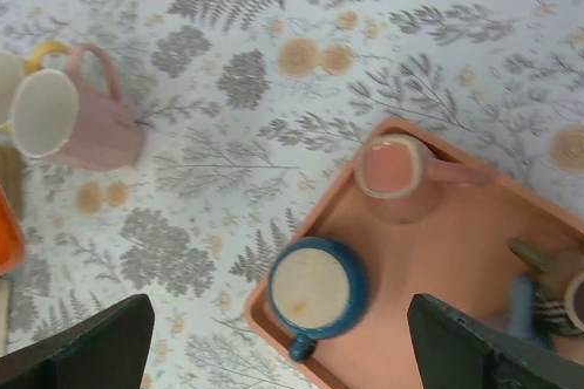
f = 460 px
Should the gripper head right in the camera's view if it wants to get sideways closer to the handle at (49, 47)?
No
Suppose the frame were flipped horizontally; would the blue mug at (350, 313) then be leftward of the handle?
Yes
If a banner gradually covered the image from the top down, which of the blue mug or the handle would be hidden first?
The handle
